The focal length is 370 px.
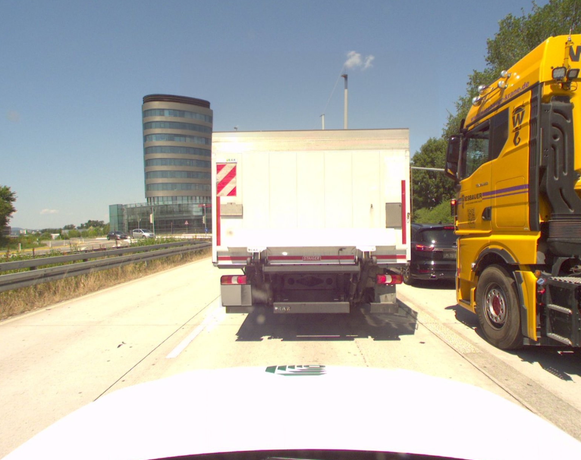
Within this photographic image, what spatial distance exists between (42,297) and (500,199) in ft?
29.1

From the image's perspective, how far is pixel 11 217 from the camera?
60800 millimetres

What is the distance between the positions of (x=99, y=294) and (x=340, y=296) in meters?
6.41

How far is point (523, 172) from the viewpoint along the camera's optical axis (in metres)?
4.13

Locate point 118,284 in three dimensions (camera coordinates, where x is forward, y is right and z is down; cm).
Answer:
(1039, -487, 152)

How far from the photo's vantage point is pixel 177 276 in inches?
467

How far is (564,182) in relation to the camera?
3966mm

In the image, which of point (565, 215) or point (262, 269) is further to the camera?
point (262, 269)

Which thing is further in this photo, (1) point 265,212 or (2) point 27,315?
(2) point 27,315

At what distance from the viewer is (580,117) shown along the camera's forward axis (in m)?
3.98

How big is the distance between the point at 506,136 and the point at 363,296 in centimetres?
272

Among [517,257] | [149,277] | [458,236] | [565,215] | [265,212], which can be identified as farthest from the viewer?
[149,277]

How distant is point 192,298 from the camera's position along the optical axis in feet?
26.6

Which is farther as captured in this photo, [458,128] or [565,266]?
[458,128]

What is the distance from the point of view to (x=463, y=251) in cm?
559

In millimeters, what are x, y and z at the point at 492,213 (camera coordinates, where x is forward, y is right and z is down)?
(4798, 2621, -212)

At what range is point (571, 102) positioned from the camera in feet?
13.2

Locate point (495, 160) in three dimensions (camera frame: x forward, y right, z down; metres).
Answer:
(4.72, 2.62, -0.88)

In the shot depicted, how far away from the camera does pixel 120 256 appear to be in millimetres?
12305

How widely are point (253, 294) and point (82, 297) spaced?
5263 millimetres

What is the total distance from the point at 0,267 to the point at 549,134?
9374 mm

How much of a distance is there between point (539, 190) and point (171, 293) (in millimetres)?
7557

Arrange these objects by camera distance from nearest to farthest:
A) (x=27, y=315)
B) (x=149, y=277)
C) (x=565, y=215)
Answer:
(x=565, y=215) < (x=27, y=315) < (x=149, y=277)
